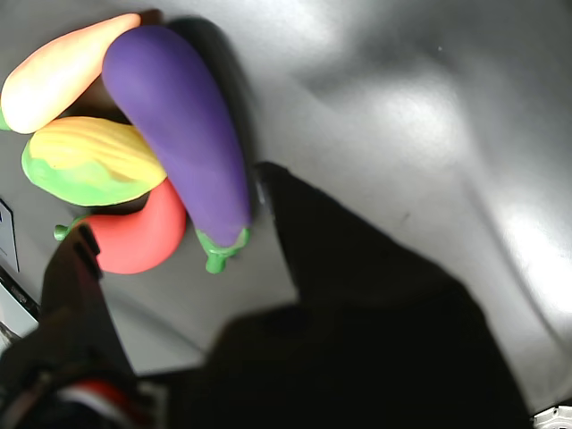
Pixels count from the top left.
(1) The spot at pixel 308,80 further away than the spot at pixel 525,68? Return a boolean.
Solution: true
(2) depth check: the spot at pixel 391,18 beyond the spot at pixel 475,189? Return a boolean.
Solution: false
(3) How far away from the viewer does the spot at pixel 199,124 sit?
Solution: about 6.1 inches
(4) From the viewpoint of this shot, is the spot at pixel 251,51 under 3 inches away? Return a boolean.
Solution: false
(5) Less than 3 inches between the lens and the spot at pixel 307,113? Return a boolean.
Solution: false
(6) What is the Euclidean distance between the spot at pixel 308,80 and the spot at pixel 307,113?
Solution: about 0.6 inches
(7) need distance the spot at pixel 251,51 to the spot at pixel 475,189
Solution: about 4.6 inches
(8) Could you tell me how far apart the spot at pixel 391,18 and the spot at pixel 199,124 really are?
Solution: about 3.5 inches
